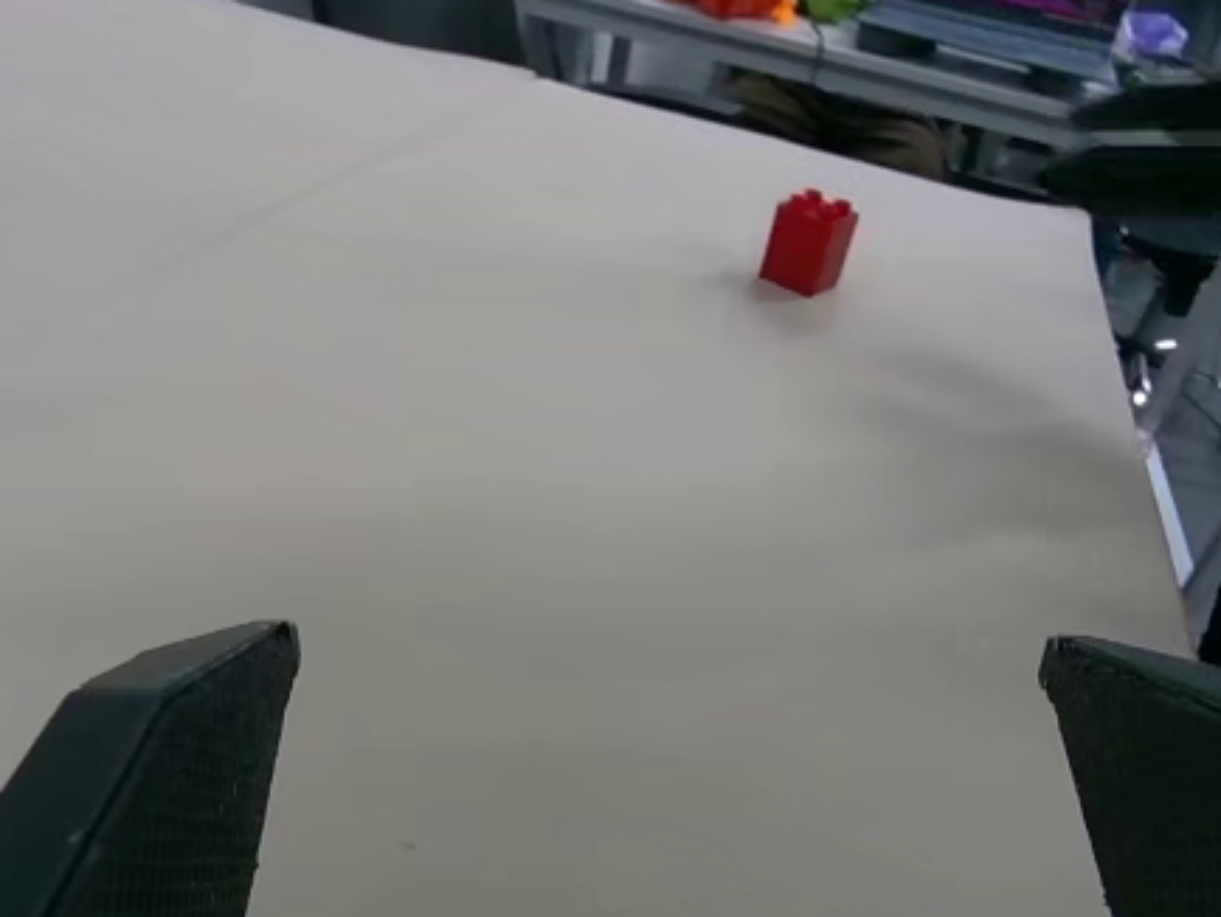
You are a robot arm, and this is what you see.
| the red cube at (x=806, y=237) width (real) | 0.039 m |
